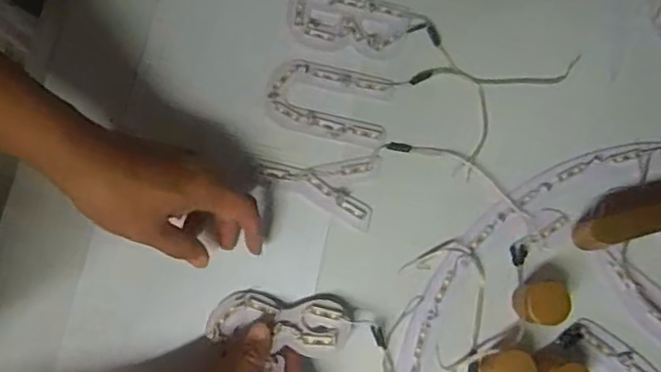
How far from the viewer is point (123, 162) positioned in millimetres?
411

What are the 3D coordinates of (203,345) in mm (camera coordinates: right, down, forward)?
(-102, 127, 510)

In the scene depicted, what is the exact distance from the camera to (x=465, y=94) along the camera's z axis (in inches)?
22.15

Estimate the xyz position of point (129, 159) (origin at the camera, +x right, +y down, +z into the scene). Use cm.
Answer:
(-13.2, -1.8, 41.8)

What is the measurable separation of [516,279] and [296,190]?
0.647 feet

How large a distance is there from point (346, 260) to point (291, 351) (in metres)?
0.087

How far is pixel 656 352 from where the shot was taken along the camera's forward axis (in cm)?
52.3

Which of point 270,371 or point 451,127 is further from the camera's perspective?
point 451,127

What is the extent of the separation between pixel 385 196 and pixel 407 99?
0.089m

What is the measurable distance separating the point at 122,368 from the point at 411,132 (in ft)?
1.009

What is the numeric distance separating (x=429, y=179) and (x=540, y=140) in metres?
0.105

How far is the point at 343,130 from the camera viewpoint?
552 mm

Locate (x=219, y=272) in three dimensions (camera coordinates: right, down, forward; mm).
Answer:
(-93, 72, 533)

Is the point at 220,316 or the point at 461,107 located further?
the point at 461,107

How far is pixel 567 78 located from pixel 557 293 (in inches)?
7.55

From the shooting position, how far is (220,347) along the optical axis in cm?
50.7

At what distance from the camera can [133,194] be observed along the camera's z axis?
0.421 metres

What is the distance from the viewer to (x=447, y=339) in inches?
20.52

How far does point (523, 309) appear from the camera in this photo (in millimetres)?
523

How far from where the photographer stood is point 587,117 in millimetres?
561

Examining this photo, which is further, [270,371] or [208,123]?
[208,123]
